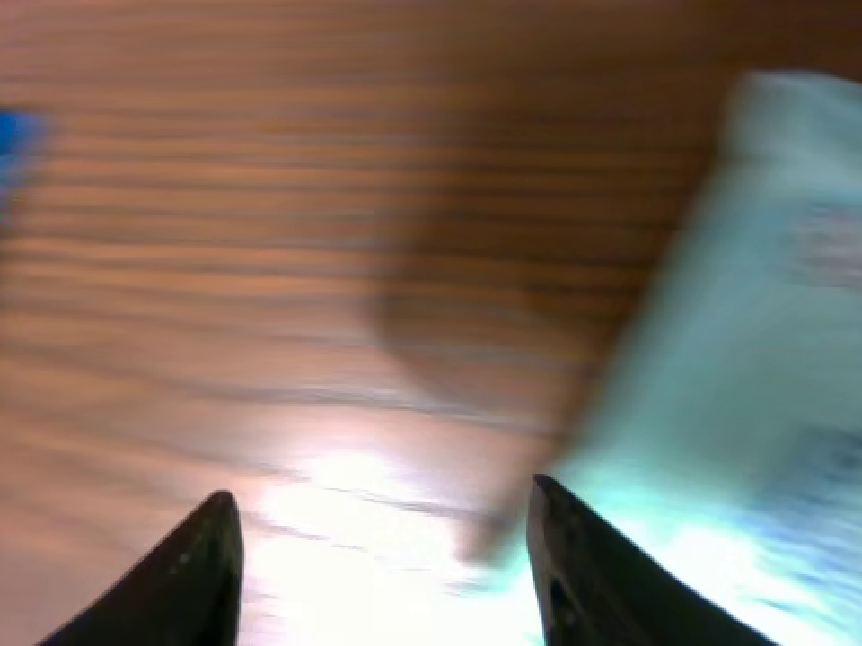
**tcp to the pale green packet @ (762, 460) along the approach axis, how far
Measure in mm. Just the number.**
30

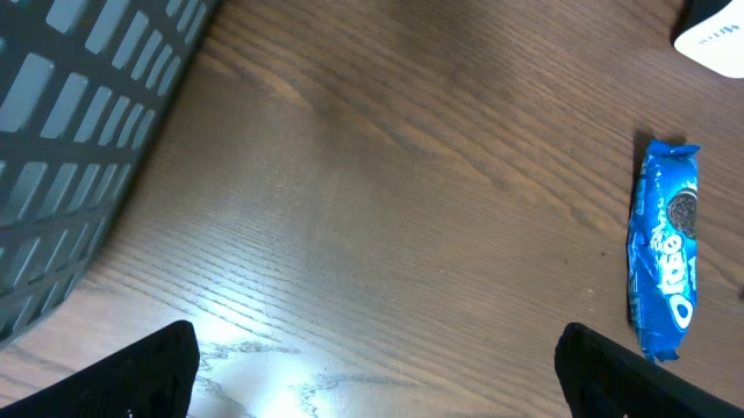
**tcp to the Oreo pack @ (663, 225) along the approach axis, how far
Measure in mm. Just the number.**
222

